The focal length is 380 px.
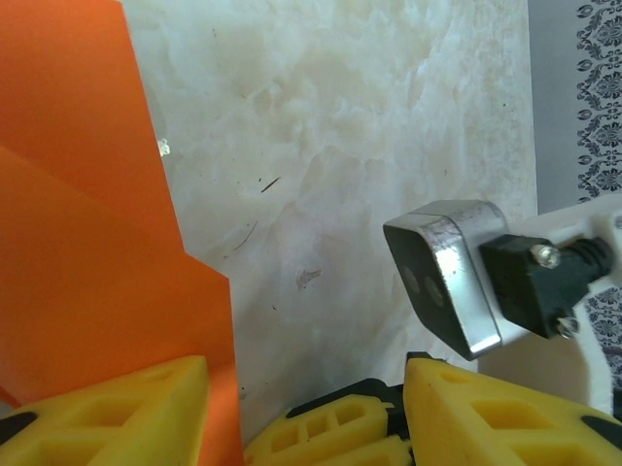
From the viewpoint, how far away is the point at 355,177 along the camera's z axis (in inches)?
6.86

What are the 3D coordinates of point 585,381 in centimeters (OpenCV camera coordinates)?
(7.0, 3.6, 9.4)

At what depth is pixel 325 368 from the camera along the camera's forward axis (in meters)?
0.163

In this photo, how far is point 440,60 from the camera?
24.0 cm

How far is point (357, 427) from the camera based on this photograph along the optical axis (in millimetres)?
110

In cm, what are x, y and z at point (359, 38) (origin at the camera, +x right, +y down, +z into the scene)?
(2.5, -8.9, 17.1)

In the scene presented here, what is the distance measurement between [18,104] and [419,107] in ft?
0.640

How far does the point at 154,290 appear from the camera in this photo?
0.282ft

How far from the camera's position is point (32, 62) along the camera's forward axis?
0.079 meters

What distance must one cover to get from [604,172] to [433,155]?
1.318ft

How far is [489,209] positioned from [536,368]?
0.052m

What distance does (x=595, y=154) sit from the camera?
48.8 cm

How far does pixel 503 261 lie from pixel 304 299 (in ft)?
0.266

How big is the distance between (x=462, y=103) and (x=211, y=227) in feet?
0.749

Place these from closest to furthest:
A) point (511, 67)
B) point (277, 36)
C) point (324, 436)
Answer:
point (324, 436) < point (277, 36) < point (511, 67)

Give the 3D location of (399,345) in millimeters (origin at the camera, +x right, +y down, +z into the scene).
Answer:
(54, 61, 215)

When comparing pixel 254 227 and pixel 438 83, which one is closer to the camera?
pixel 254 227

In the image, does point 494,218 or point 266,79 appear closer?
point 494,218

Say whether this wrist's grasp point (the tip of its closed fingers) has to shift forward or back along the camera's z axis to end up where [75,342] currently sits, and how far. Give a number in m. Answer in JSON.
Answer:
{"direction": "back", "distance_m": 0.019}

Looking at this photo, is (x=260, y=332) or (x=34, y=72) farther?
(x=260, y=332)

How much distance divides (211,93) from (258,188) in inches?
1.31

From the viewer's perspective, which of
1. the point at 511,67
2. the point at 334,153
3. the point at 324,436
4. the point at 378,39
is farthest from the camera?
the point at 511,67

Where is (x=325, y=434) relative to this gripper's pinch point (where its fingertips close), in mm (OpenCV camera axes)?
(5, 24, 19)

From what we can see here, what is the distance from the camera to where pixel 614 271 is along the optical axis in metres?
0.088

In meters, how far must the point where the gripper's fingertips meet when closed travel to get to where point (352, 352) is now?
0.090

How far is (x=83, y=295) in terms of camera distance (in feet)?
0.247

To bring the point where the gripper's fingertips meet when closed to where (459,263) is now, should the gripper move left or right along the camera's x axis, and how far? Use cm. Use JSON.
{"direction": "right", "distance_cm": 3.7}
